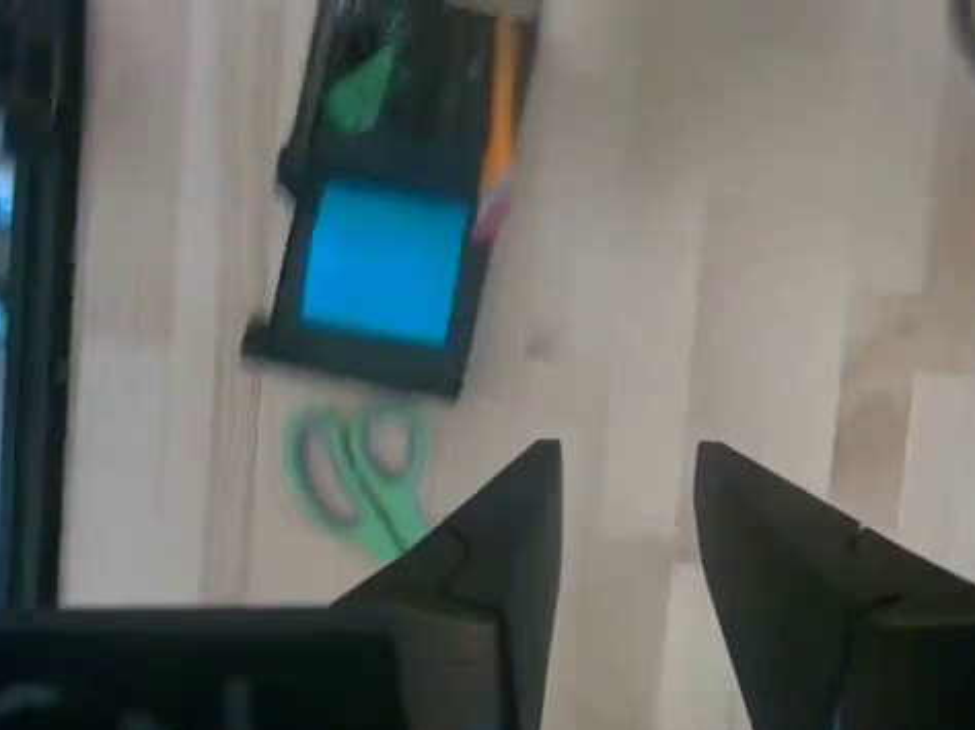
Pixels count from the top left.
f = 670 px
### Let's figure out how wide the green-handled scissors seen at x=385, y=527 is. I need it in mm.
~68 millimeters

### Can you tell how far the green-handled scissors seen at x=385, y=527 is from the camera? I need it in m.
~0.365 meters

